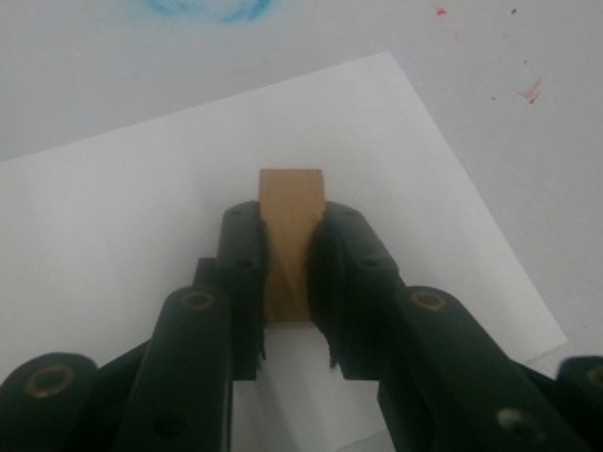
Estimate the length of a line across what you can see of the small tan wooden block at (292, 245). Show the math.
True size ≈ 3.6 cm
Endpoints: (292, 170), (292, 322)
Size in pixels = 322 − 170 = 152 px
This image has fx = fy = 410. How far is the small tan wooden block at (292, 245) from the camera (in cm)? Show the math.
Depth = focal length × true size ÷ size in pixels = 410 × 3.6 ÷ 152 = 9.7 cm
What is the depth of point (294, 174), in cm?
9.8
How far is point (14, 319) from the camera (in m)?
0.102
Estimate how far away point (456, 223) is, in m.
0.122
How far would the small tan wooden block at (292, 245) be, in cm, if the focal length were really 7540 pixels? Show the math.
Depth = focal length × true size ÷ size in pixels = 7540 × 3.6 ÷ 152 = 178.6 cm
